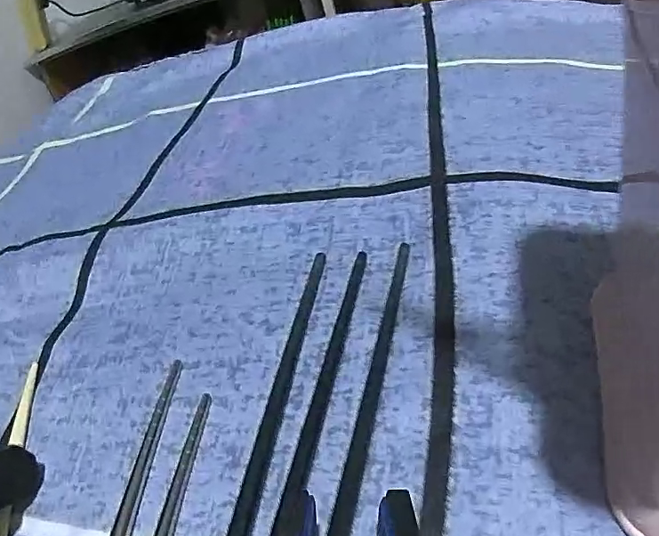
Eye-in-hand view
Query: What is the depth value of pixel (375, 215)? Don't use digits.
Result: Twenty-two centimetres
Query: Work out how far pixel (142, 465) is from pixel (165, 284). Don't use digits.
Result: Nine centimetres
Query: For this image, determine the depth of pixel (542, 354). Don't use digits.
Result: Fifteen centimetres
